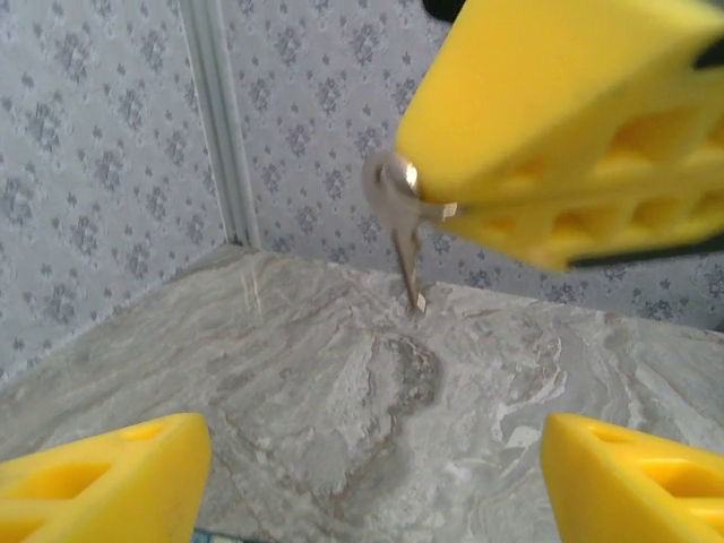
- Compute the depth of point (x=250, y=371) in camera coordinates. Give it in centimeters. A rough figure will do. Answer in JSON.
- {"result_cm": 46}
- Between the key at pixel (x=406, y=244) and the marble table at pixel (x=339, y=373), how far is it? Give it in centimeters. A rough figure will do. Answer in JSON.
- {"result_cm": 40}
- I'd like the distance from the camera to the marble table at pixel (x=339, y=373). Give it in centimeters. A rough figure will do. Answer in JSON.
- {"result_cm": 45}
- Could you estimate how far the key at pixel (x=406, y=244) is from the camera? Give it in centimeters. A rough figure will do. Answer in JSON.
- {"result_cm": 8}
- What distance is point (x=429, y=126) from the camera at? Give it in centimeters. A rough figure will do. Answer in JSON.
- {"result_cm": 7}
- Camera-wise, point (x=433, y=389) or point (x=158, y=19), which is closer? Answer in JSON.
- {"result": "point (x=433, y=389)"}
